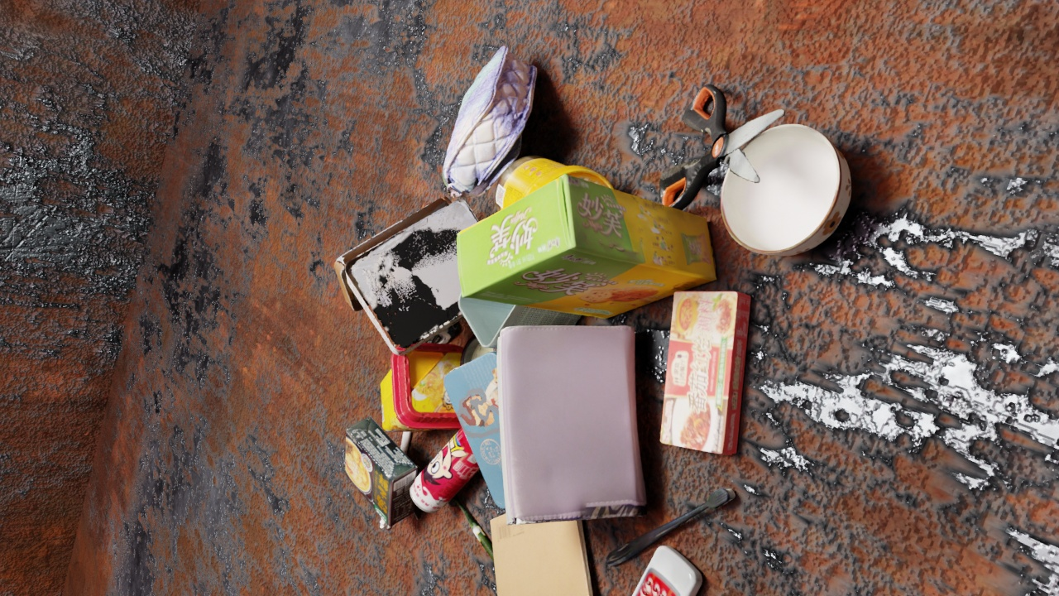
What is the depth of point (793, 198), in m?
0.636
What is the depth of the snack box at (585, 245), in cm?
74.5
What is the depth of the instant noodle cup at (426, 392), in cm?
102.8
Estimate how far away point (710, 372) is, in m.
0.722
